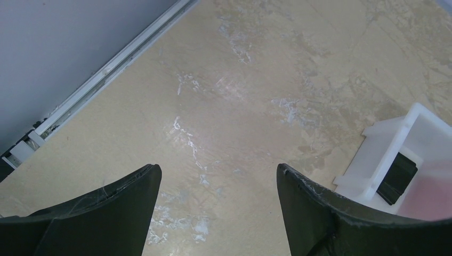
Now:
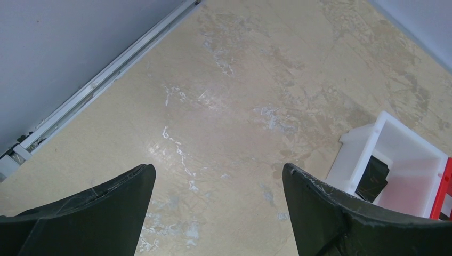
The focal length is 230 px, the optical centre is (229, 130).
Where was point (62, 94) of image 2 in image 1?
[74, 81]
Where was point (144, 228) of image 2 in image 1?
[153, 220]
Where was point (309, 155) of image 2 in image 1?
[330, 152]
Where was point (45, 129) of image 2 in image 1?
[58, 116]
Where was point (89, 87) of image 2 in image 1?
[101, 73]
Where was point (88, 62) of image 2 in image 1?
[100, 47]
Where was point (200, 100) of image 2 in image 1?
[214, 89]
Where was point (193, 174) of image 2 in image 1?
[204, 167]
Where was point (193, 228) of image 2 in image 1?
[202, 223]
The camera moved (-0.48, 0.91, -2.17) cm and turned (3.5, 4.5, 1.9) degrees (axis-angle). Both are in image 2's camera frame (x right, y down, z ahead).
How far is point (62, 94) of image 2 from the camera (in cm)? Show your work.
Match in image 1: (74, 81)
Lens distortion: small
Without the rotation = (74, 81) rotated by (-3.5, -4.5, -1.9) degrees = (47, 99)
Parallax in x = 47 - 62 = -15 px
Pixels from centre = 47 - 229 = -182 px
Depth = (focal length * move right - pixels from centre * move ahead) / parallax = (230 * (-0.48) - (-182) * (-2.17)) / (-15) = (-110.4 - 394.94) / (-15) = -505.34 / (-15) = 33.7 cm
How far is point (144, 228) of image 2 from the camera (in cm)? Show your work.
Match in image 1: (153, 220)
Lens distortion: small
Without the rotation = (153, 220) rotated by (-3.5, -4.5, -1.9) degrees = (133, 243)
Parallax in y = 243 - 228 = 15 px
Pixels from centre = 243 - 130 = 113 px
Depth = (focal length * move down - pixels from centre * move ahead) / parallax = (230 * 0.91 - 113 * (-2.17)) / 15 = (209.3 - (-245.21)) / 15 = 454.51 / 15 = 30.3 cm
